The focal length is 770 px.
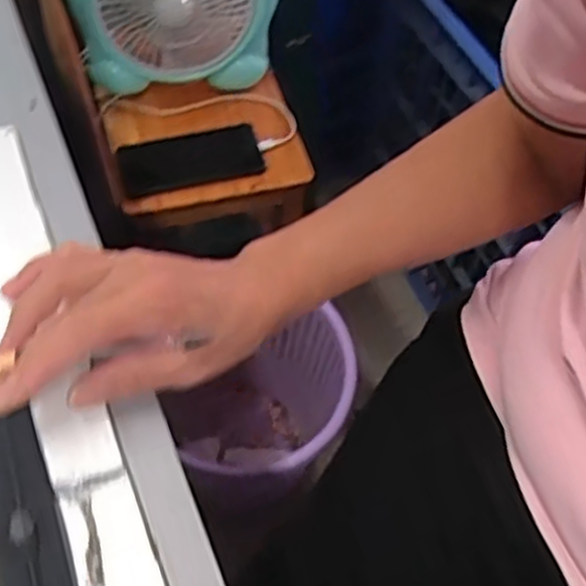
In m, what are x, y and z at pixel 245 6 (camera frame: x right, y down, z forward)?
(-0.056, -0.337, 0.874)

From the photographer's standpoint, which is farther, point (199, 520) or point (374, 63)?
point (374, 63)

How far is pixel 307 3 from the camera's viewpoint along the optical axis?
95.1 centimetres

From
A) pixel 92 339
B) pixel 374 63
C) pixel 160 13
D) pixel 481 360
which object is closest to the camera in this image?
pixel 92 339

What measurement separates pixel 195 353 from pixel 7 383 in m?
0.091

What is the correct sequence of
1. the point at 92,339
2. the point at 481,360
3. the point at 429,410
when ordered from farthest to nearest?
the point at 429,410, the point at 481,360, the point at 92,339

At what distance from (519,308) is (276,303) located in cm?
13.3

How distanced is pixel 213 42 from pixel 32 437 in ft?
2.114

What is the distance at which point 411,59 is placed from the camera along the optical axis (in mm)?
1105

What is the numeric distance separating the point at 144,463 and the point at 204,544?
46mm

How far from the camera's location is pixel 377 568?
492 mm

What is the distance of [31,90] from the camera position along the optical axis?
1.974 ft

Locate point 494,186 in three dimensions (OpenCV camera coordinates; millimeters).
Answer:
(119, -64, 465)

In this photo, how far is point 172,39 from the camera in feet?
2.874

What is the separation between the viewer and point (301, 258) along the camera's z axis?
43.0 centimetres

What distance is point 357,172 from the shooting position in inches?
47.71

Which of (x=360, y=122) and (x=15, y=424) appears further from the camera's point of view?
(x=360, y=122)

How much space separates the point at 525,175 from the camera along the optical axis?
0.470 meters

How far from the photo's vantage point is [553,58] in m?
0.340

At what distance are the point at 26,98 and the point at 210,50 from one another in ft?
1.120

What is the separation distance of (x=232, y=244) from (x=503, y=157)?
48.6 centimetres

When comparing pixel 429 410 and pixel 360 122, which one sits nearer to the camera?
pixel 429 410

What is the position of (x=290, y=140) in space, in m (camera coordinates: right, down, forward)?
(-0.003, -0.180, 0.895)
